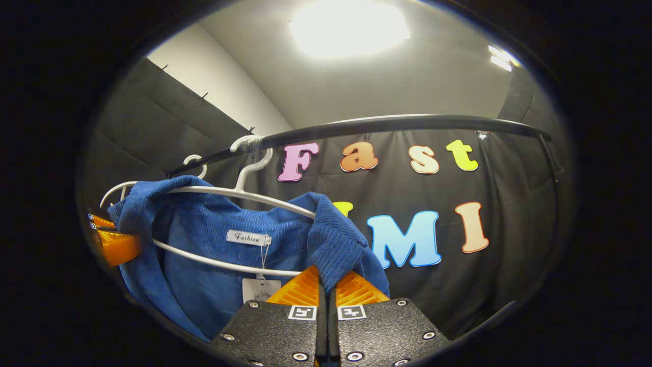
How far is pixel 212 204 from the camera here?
151 millimetres

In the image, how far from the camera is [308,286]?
95 mm

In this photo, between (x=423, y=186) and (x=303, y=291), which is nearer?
(x=303, y=291)

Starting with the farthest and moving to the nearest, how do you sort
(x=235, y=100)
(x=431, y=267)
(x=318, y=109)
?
(x=318, y=109)
(x=235, y=100)
(x=431, y=267)

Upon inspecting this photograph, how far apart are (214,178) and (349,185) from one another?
2.867 feet

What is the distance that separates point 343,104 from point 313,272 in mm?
2440

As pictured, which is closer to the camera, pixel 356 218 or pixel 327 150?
pixel 356 218

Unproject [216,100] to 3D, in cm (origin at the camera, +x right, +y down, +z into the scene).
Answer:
(-107.5, -96.0, 109.3)

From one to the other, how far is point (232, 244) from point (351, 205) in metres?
0.702

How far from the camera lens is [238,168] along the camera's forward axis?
1.107 meters

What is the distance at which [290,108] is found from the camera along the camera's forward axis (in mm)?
2238

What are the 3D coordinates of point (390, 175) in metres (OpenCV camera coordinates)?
(0.341, -0.073, 0.825)

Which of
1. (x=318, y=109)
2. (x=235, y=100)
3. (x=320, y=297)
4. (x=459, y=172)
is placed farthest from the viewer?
(x=318, y=109)

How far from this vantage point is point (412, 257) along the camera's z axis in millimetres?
582

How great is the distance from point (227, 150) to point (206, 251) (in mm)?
159

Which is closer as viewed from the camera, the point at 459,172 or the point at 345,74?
the point at 459,172

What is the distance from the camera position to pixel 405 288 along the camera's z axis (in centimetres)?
51.2

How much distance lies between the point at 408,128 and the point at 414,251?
2.210ft

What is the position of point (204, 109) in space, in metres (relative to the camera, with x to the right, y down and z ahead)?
(-0.892, -0.635, 0.795)

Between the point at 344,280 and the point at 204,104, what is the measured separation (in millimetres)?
1373

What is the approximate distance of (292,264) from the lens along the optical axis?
0.155 meters

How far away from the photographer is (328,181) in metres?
0.921

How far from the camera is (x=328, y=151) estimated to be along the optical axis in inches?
40.88
